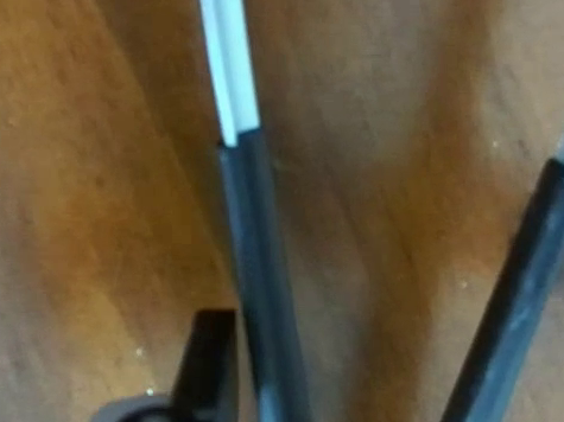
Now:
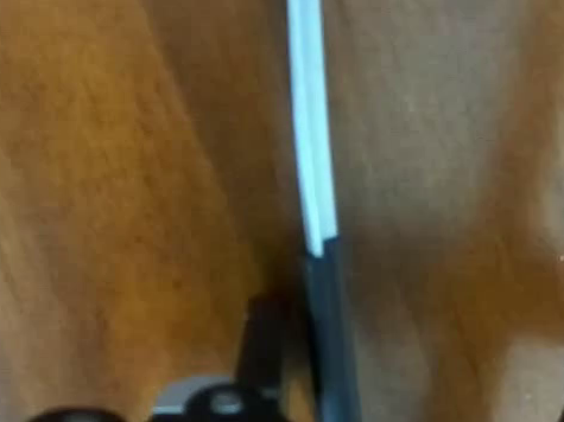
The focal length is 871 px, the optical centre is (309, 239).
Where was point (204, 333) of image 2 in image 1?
[130, 228]
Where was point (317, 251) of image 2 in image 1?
[231, 141]
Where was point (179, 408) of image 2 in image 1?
on the gripper
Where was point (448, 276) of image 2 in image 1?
[377, 165]
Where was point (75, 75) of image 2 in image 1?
out of view
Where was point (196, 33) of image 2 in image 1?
out of view
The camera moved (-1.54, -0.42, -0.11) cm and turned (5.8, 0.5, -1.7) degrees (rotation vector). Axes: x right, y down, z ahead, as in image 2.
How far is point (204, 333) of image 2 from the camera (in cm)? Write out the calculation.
In image 1: (130, 228)
Lens distortion: small
With the camera's turn undone = (130, 228) rotated by (-5.8, -0.5, 1.7) degrees = (121, 311)
Parallax in x = 121 - 204 = -83 px
Pixels from centre = 121 - 309 = -188 px
Depth = (focal length * move right - pixels from centre * move ahead) / parallax = (871 * (-1.54) - (-188) * (-0.11)) / (-83) = (-1341.34 - 20.68) / (-83) = -1362.02 / (-83) = 16.4 cm
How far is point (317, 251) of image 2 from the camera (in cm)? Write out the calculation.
In image 1: (231, 141)
Lens distortion: small
With the camera's turn undone = (231, 141) rotated by (-5.8, -0.5, 1.7) degrees = (225, 227)
Parallax in x = 225 - 317 = -92 px
Pixels from centre = 225 - 309 = -84 px
Depth = (focal length * move right - pixels from centre * move ahead) / parallax = (871 * (-1.54) - (-84) * (-0.11)) / (-92) = (-1341.34 - 9.24) / (-92) = -1350.58 / (-92) = 14.7 cm
